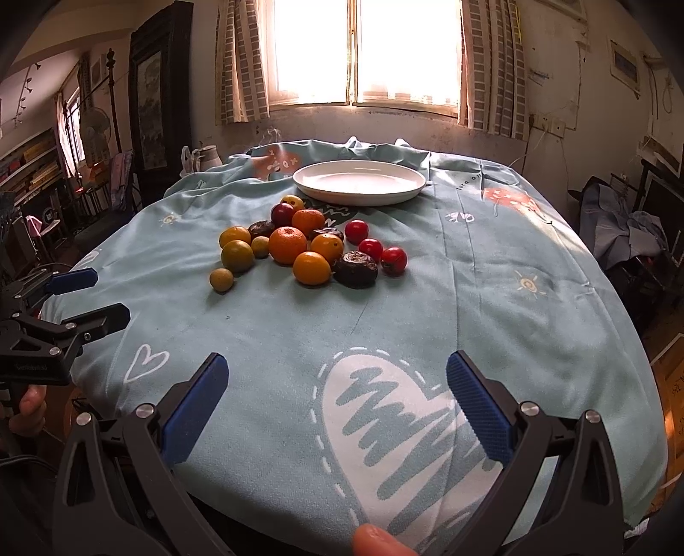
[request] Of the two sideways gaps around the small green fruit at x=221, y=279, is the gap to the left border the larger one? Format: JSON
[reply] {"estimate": "no"}
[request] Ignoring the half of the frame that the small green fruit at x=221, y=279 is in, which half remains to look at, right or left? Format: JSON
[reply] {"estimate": "right"}
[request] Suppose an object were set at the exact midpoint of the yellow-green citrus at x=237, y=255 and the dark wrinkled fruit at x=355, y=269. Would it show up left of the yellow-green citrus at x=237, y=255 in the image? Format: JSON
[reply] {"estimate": "no"}
